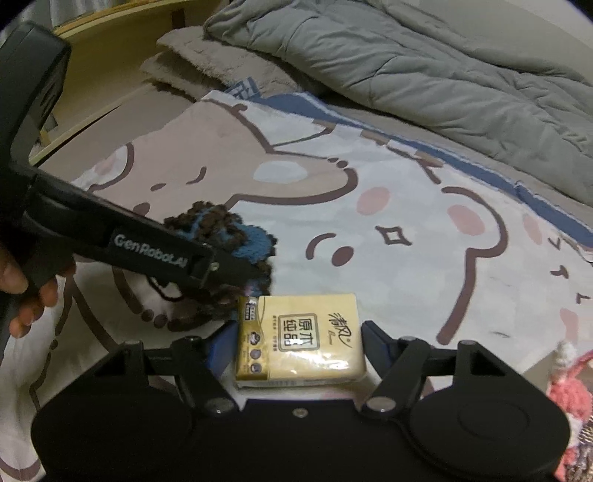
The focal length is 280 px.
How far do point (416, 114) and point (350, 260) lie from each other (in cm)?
37.9

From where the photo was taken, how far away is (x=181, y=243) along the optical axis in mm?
115

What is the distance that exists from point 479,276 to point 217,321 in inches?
8.95

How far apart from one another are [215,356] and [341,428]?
6.6 centimetres

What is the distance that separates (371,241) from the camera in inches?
9.48

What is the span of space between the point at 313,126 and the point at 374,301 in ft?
0.933

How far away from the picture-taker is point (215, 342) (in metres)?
0.105

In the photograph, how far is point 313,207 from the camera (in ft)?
0.896

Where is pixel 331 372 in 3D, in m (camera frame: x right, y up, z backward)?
(0.014, -0.055, -0.123)

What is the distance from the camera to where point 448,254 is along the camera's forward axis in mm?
230

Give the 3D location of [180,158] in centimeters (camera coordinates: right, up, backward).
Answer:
(-17.4, 14.0, -34.8)

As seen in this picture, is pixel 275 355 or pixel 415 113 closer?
pixel 275 355

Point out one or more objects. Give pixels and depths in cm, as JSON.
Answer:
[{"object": "yellow tissue pack", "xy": [300, 339], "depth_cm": 13.2}]

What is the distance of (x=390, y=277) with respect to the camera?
0.217 meters

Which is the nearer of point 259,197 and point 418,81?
point 259,197

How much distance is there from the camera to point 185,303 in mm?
204

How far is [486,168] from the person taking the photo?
0.345m

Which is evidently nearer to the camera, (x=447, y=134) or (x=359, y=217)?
(x=359, y=217)
